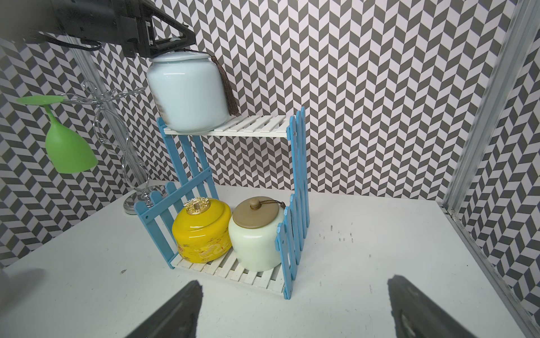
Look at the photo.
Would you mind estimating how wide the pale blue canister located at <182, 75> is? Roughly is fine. I'd say 0.12 meters.
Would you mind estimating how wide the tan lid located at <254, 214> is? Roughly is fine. I'd say 0.06 meters.
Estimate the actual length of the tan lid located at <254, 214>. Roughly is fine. Probably 0.09 meters.
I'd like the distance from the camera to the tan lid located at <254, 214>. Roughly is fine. Approximately 0.38 meters.
